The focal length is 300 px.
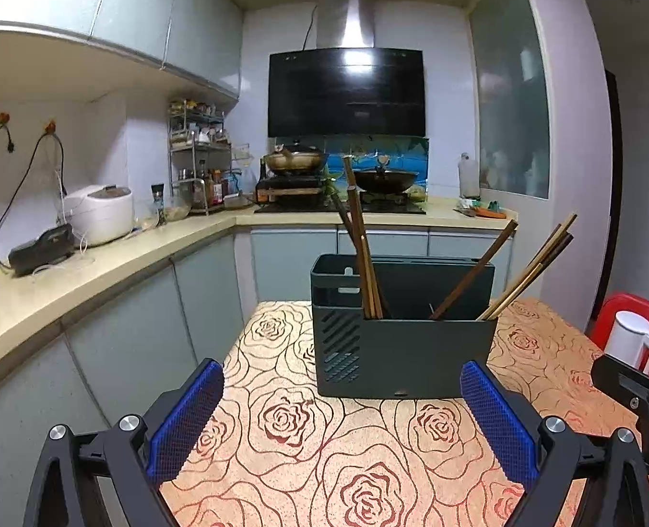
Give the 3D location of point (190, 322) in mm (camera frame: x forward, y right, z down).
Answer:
(886, -442, 187)

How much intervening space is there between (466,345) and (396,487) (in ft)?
0.562

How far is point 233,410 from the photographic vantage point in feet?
1.040

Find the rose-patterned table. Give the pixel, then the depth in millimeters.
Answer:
(340,479), 224 millimeters

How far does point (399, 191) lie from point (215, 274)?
89.2 cm

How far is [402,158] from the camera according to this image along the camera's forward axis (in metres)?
1.552

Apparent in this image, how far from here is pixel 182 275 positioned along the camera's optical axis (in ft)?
2.774

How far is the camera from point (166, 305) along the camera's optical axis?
76.0 cm

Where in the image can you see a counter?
[76,273]

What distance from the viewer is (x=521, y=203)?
0.992m

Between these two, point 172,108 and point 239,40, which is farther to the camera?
point 239,40

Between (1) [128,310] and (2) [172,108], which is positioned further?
(2) [172,108]

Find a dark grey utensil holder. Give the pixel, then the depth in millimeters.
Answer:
[404,346], 304 millimeters

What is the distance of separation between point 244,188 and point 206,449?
148.0 centimetres

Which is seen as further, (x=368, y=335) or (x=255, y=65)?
(x=255, y=65)

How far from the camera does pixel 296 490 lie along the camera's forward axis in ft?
0.693

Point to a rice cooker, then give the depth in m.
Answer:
(98,211), 0.772 m

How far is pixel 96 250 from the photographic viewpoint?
77.1 centimetres

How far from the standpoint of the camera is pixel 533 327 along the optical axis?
18.00 inches

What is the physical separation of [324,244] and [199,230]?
1.614 ft

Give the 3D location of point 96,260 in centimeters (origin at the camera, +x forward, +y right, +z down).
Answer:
(63.7, -62.9, -1.9)

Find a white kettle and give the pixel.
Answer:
(628,340)
